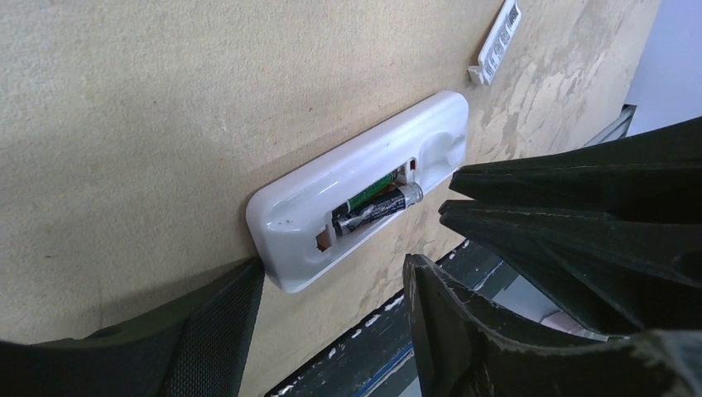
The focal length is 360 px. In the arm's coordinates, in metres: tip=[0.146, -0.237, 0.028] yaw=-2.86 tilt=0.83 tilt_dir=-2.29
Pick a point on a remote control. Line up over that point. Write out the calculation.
Remote control: pixel (348, 153)
Spot straight below the gripper: (329, 254)
Error right in the image ≈ 0.013 m
Error up in the image ≈ 0.042 m
Image right, in the arm's axes = (cos(yaw), sin(yaw)) = (cos(-2.86), sin(-2.86)) = (-0.961, -0.278)
Image up, in the arm's axes = (-sin(yaw), cos(yaw)) = (0.278, -0.961)
Move = error right × image right + error up × image up = 0.013 × (-0.961, -0.278) + 0.042 × (0.278, -0.961) = (-0.001, -0.044) m
Target = tip + move = (0.146, -0.237) + (-0.001, -0.044) = (0.145, -0.281) m
Distance to move = √((-0.001)² + (-0.044)²) = 0.044 m
Lined up to begin with (within 0.02 m)? 0.044 ≥ 0.02, so no
